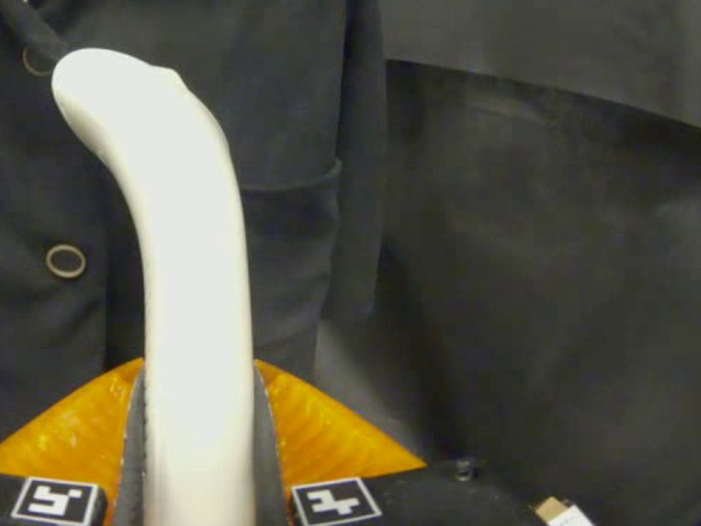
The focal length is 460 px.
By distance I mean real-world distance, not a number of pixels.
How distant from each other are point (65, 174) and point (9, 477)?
0.184m

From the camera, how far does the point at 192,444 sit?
101 mm

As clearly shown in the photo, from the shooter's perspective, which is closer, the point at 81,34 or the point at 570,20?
the point at 81,34

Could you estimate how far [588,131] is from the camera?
434mm

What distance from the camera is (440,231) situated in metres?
0.627

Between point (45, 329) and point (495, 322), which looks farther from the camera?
point (495, 322)

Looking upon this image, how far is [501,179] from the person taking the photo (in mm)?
533

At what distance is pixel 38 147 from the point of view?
17.4 centimetres

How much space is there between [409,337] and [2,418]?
2.016 ft

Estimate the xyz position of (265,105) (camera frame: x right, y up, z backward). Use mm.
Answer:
(-46, 104, -244)

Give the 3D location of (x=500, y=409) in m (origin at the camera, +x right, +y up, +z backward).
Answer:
(0.255, -0.272, -0.665)

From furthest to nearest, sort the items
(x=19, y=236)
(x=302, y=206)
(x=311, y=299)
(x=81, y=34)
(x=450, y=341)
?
(x=450, y=341)
(x=311, y=299)
(x=302, y=206)
(x=19, y=236)
(x=81, y=34)

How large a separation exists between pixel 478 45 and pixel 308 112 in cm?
32.7

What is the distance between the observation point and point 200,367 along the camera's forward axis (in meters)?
0.110

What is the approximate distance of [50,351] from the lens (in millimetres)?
224

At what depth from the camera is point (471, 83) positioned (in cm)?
49.9

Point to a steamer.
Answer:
(175, 263)
